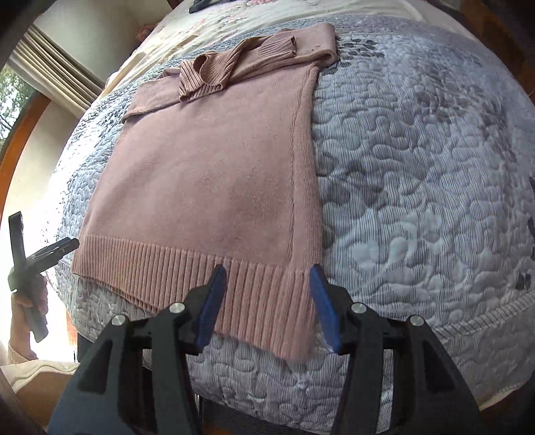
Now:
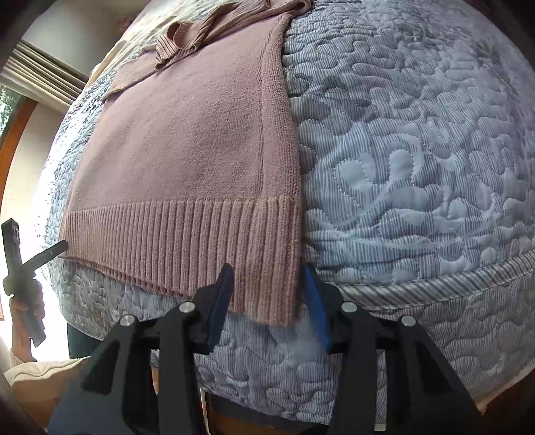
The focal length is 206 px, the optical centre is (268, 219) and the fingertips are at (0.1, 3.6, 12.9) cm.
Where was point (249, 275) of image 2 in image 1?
[276, 324]
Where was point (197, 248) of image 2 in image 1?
[232, 298]
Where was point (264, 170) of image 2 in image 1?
[294, 246]
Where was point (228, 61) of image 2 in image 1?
[259, 119]
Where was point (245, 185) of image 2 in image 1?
[276, 254]
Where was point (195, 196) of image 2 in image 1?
[231, 256]
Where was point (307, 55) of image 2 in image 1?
[334, 131]
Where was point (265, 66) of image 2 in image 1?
[297, 140]
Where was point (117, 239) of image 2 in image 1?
[148, 276]
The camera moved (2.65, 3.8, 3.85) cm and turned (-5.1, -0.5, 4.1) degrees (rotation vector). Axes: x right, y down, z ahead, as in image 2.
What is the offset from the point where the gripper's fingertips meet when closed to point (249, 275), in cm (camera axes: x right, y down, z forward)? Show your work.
In image 1: (276, 324)
Lens distortion: too large to triangulate
Depth by eye: about 12.7 cm
Right of the camera: about -1.2 cm
Down from the camera: about 3.6 cm
From the fingertips = (right, down, depth) - fingertips = (-1.2, 3.6, 12.7) - (0.1, 3.6, 12.9) = (-1.3, 0.0, -0.2) cm
Between the fingers? yes
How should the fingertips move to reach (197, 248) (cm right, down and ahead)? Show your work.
In image 1: (232, 298)
Lens distortion: small
Corrected for the turn = (232, 298) rotated by (5.1, 0.5, -4.1) degrees = (240, 280)
Parallax in x = 240 - 197 = 43 px
Pixels from centre = 240 - 268 = -28 px
Depth = (focal length * move right - pixels from centre * move ahead) / parallax = (206 * 2.65 - (-28) * 3.85) / 43 = (545.9 - (-107.8)) / 43 = 653.7 / 43 = 15.2 cm
Right of the camera: about -5.5 cm
Down from the camera: about 2.3 cm
From the fingertips = (right, down, depth) - fingertips = (-5.5, 2.3, 15.2) - (0.1, 3.6, 12.9) = (-5.6, -1.3, 2.3) cm
Between the fingers? no
